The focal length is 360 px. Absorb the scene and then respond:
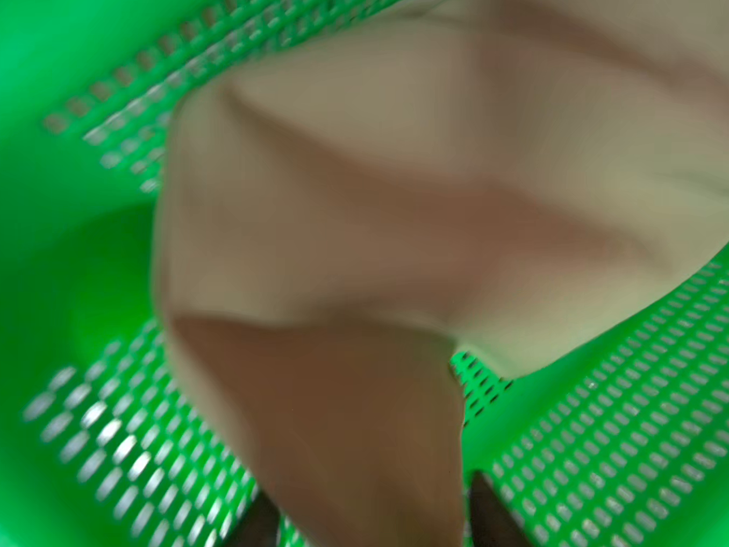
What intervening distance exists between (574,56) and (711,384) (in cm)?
16.2

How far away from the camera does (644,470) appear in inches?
6.25

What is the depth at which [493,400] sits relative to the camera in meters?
0.217

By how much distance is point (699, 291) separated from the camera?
0.676 ft

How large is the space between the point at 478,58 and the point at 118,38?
0.338 ft

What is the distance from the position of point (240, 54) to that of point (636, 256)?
159 mm

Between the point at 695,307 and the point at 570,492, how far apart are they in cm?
12.5

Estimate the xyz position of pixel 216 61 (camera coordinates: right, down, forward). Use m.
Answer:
(-0.049, -0.066, 0.124)

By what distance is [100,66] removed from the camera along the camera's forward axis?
0.104 m

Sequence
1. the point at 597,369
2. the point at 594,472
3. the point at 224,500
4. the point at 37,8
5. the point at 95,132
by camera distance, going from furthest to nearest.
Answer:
the point at 597,369
the point at 594,472
the point at 224,500
the point at 95,132
the point at 37,8

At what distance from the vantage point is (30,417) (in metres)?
0.103

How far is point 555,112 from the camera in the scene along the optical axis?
119 mm

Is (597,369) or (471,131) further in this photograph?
(597,369)

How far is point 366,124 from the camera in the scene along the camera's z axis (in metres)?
0.112

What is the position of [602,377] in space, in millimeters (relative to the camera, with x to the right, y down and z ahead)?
(135, 56, 200)

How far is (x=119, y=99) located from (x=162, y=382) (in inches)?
3.80

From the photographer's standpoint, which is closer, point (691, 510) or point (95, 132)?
point (95, 132)

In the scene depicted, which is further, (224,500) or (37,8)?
(224,500)

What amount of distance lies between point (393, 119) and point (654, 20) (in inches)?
3.91

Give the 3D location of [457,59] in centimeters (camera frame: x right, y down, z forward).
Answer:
(2.9, -6.2, 11.5)

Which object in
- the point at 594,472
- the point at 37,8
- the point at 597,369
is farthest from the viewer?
the point at 597,369

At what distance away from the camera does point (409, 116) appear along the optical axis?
0.373 feet

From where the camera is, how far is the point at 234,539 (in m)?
0.071
